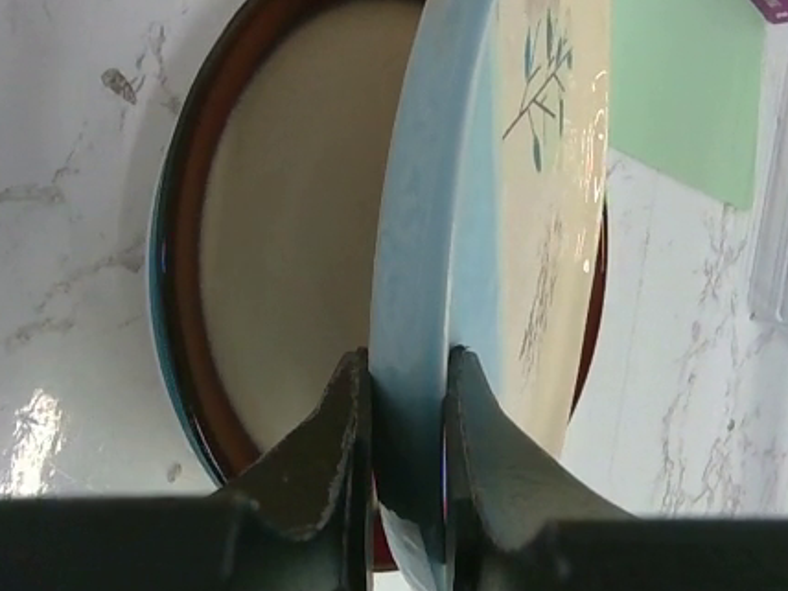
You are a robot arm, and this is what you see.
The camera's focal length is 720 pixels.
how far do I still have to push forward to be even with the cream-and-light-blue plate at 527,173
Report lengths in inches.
2.9 inches

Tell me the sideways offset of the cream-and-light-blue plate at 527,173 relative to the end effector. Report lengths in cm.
3.2 centimeters right

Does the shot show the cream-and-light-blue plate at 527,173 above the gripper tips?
yes

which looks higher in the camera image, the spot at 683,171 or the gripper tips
the spot at 683,171

